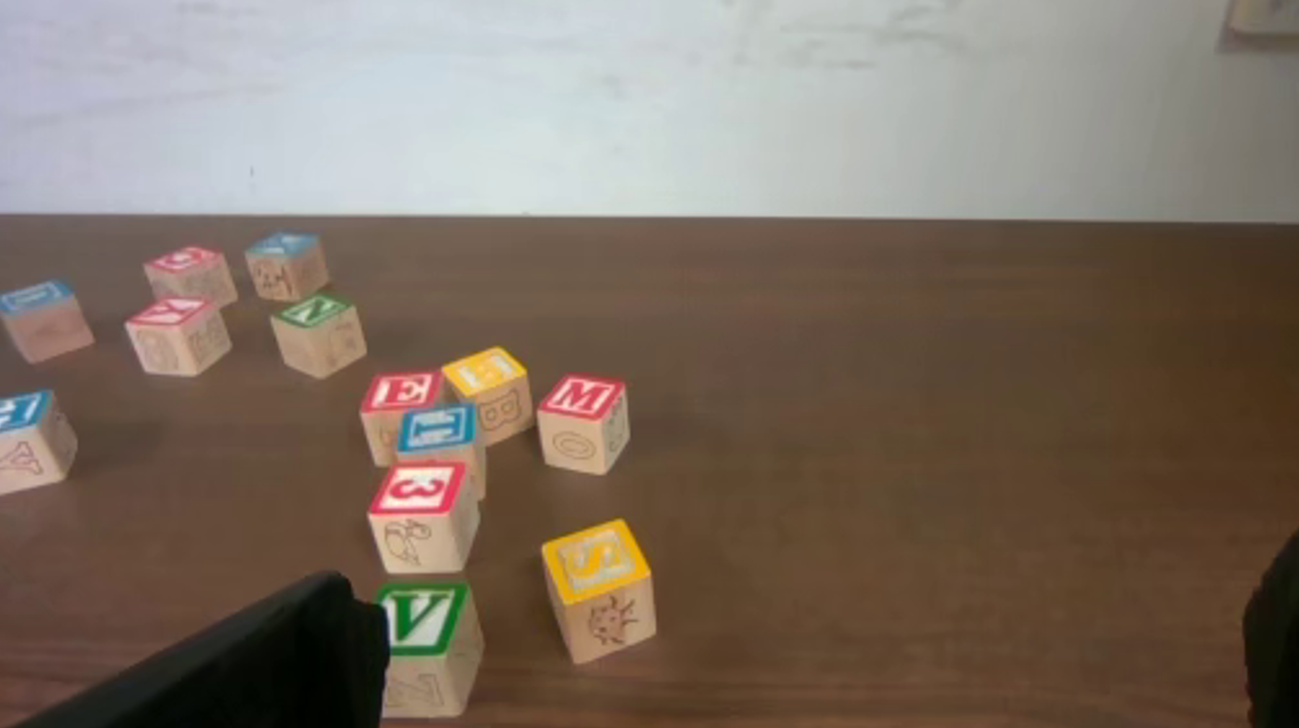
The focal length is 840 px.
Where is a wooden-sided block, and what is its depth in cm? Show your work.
Pixel: (42, 318)
Edges: (31, 286), (55, 354)
Size in the image = √((55 − 31)² + (354 − 286)²) = 72 px
True size ≈ 3.8 cm
Depth = focal length × true size / size in the image = 840 × 3.8 / 72 = 44.3 cm
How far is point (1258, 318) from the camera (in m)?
0.510
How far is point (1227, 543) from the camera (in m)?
0.343
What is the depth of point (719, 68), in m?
0.573
